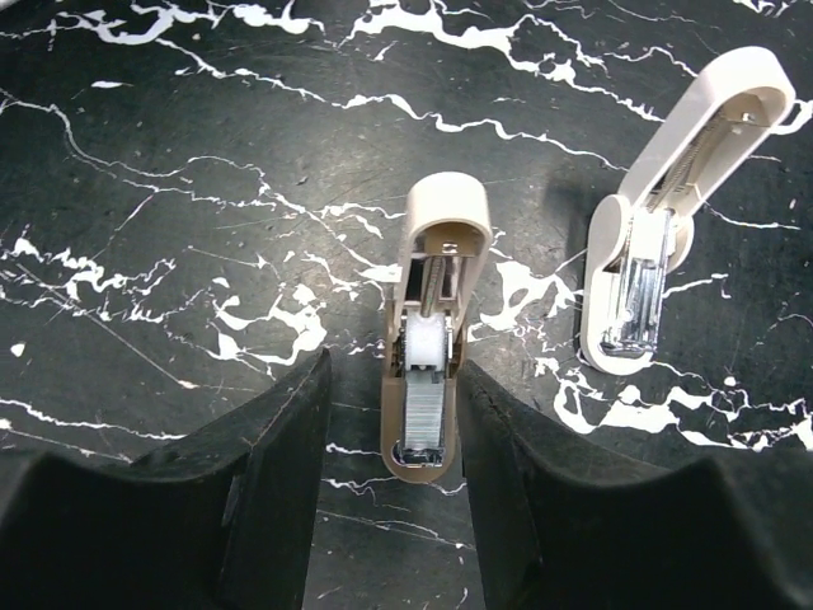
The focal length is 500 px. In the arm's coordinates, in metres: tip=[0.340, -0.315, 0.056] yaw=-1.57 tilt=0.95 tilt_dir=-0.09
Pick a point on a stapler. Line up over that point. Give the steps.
Stapler: at (431, 333)
Where the gripper would land: (385, 368)
Offset right in the image ≈ 0.015 m
Offset up in the image ≈ 0.012 m
Image right, in the arm's axes = (cos(yaw), sin(yaw)) = (cos(-1.57), sin(-1.57)) = (0.001, -1.000)
Image up, in the arm's axes = (-sin(yaw), cos(yaw)) = (1.000, 0.001)
Move = offset right × image right + offset up × image up = 0.015 × (0.001, -1.000) + 0.012 × (1.000, 0.001) = (0.012, -0.015) m
New position = tip + move = (0.340, -0.315) + (0.012, -0.015) = (0.352, -0.330) m
Length of the move = √(0.012² + (-0.015)²) = 0.019 m
Lined up before the move (within 0.02 m)? 0.019 < 0.02, so yes
